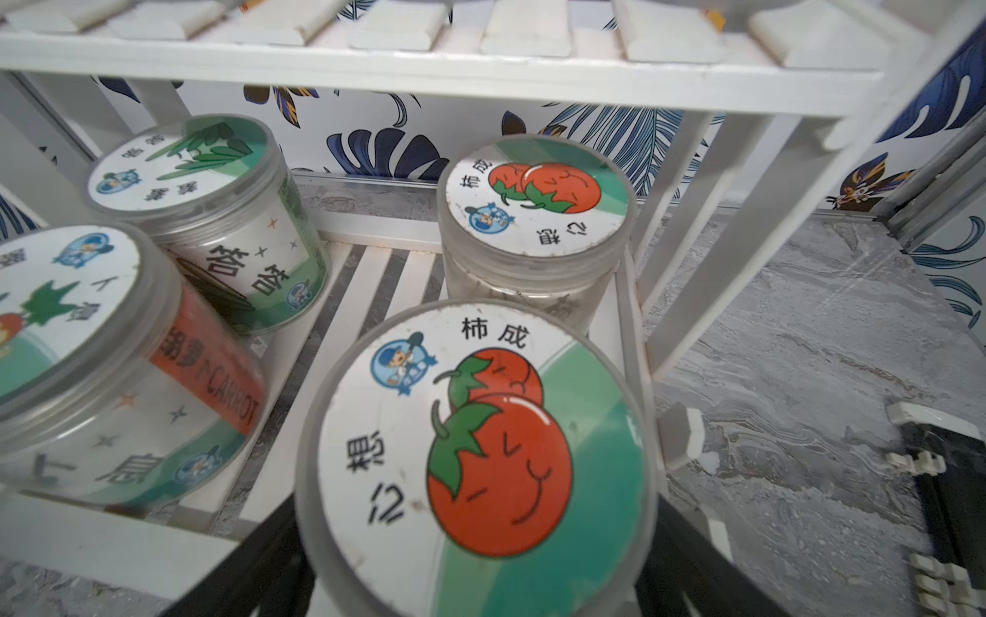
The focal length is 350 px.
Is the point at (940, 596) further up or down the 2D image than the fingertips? The point at (940, 596) is further down in the 2D image.
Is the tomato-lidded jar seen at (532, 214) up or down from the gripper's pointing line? Shift up.
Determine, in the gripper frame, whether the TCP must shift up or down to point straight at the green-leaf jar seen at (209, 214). Move the gripper up.
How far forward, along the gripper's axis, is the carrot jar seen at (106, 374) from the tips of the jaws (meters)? 0.025 m in the pointing direction.
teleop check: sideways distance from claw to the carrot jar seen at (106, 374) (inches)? Probably 4.7 in to the left.
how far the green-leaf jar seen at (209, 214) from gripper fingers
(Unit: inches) 6.1 in in a straight line.
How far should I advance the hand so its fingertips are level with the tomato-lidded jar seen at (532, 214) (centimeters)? 7.2 cm ahead.
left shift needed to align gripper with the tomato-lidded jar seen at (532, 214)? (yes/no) No.
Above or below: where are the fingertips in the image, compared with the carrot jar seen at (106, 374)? The fingertips appear below the carrot jar seen at (106, 374) in the image.
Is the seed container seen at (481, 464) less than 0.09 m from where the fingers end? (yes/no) Yes.
